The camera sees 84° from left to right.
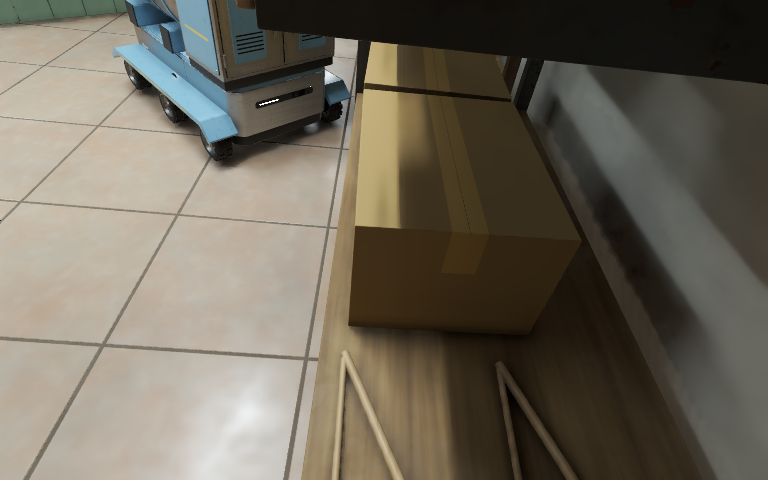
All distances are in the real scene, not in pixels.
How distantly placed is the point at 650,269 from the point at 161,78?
1.475 meters

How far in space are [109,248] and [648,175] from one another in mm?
1206

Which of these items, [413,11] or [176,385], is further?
[176,385]

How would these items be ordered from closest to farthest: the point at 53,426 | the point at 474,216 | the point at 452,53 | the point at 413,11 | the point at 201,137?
the point at 413,11 < the point at 474,216 < the point at 53,426 < the point at 452,53 < the point at 201,137

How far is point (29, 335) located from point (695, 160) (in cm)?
127.3

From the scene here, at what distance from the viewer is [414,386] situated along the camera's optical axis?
62.5 cm

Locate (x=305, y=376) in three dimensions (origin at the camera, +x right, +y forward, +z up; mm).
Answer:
(-158, 856, -274)

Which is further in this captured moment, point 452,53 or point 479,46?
point 452,53

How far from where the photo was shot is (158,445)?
29.00 inches

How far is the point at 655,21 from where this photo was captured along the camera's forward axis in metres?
0.218

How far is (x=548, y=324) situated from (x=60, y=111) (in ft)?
5.549

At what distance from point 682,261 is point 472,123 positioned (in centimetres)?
41.7

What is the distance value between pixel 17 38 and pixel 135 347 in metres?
1.849

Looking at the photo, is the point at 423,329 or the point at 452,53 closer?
the point at 423,329

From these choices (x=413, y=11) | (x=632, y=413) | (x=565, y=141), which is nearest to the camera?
(x=413, y=11)

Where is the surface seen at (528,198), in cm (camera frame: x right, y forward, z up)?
(20.9, 61.6, 6.0)

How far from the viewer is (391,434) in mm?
571

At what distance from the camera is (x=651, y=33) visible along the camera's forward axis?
22.2 centimetres

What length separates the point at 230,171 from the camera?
1.321m

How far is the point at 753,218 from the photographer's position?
1.898 feet

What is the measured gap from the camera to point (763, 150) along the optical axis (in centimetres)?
57.2

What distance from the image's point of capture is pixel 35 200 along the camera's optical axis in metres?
1.144

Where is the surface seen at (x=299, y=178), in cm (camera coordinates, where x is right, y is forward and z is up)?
(-26.4, 133.0, 19.2)
